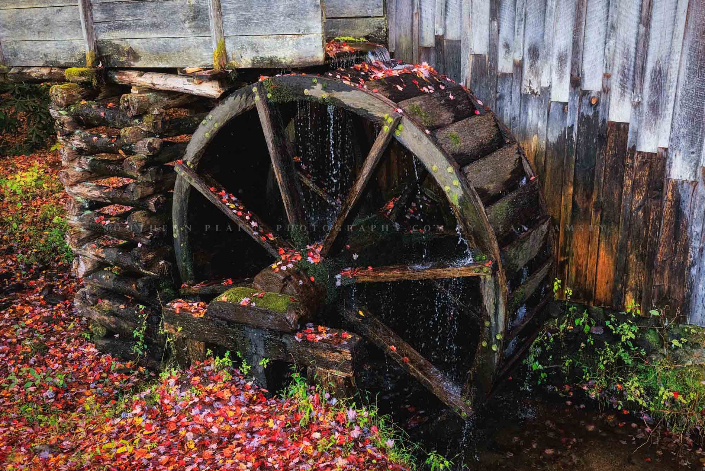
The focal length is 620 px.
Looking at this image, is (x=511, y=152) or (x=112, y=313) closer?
(x=511, y=152)

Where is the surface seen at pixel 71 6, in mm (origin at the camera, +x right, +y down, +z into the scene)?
(-2460, -2003, 5446)

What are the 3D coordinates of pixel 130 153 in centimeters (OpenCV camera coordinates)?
(-206, -76, 578)

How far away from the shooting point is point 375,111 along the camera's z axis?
4302 mm

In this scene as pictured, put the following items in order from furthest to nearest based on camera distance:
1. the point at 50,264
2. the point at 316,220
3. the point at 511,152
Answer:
the point at 50,264, the point at 316,220, the point at 511,152

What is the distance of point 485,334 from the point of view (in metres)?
4.22

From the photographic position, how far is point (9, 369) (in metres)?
5.96

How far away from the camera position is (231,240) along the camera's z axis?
6.06 meters

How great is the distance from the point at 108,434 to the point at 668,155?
441 cm

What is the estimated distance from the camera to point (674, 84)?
4.30m

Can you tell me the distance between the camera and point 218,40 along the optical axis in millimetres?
4848

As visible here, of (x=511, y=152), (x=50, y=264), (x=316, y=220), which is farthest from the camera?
(x=50, y=264)

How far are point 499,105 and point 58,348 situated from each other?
4.96 m

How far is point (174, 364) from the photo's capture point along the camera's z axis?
5.24m

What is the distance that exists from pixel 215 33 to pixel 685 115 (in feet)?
11.5

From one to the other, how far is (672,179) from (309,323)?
285cm

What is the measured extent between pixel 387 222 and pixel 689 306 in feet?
7.93

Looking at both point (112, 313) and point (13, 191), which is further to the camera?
point (13, 191)

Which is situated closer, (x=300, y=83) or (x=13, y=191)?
(x=300, y=83)

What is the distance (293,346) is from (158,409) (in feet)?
3.57

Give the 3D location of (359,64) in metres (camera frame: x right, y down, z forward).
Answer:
(0.05, -1.30, 4.73)

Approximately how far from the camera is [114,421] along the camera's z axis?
4.47 m

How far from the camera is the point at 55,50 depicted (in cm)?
573
